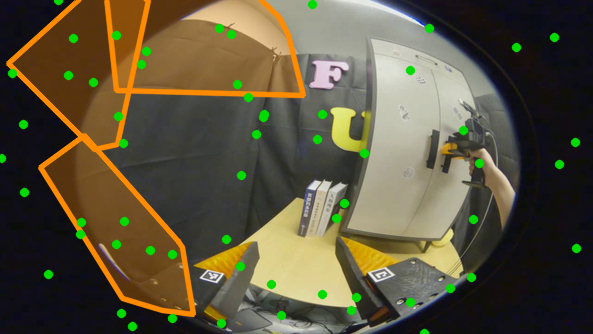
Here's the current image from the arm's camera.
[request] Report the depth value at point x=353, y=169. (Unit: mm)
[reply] 955
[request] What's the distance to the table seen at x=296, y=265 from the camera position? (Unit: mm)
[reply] 448
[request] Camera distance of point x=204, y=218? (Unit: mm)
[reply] 684
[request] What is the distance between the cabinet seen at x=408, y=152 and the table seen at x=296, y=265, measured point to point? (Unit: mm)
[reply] 614
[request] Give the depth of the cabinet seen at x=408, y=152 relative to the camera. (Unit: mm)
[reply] 405
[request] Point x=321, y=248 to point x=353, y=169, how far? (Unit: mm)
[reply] 626
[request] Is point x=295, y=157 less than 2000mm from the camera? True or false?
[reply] true
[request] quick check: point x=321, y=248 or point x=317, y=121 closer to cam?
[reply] point x=321, y=248
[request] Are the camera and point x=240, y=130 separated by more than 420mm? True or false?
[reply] true
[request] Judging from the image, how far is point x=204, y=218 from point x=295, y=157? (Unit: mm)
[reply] 760
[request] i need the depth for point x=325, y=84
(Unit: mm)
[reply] 952
